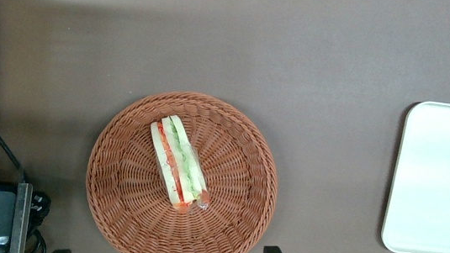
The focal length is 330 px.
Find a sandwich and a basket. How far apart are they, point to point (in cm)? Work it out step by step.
Sandwich: at (181, 171), depth ≈ 44.8 cm
Basket: at (198, 242), depth ≈ 55.6 cm
Gap in the image plane ≈ 13.4 cm
Depth gap = 55.6 - 44.8 = 10.8 cm
Total distance = √(gap in the image plane² + depth gap²) = √(13.4² + 10.8²) = 17.2 cm
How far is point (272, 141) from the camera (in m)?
0.546
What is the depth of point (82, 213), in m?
0.564
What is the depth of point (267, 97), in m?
0.535
